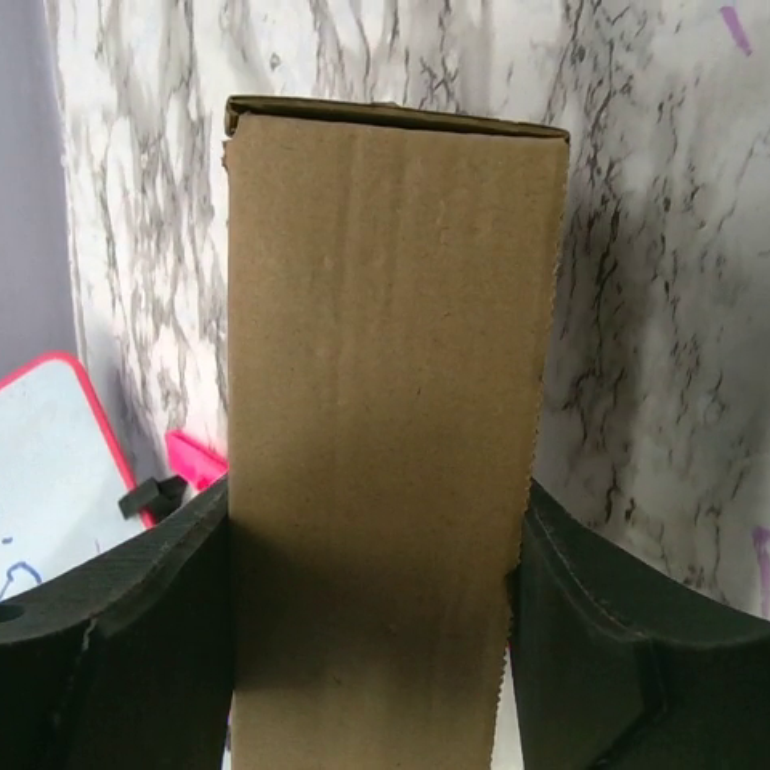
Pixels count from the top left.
Distance from the claw tips to the box at (395, 209) is estimated at 63 mm.
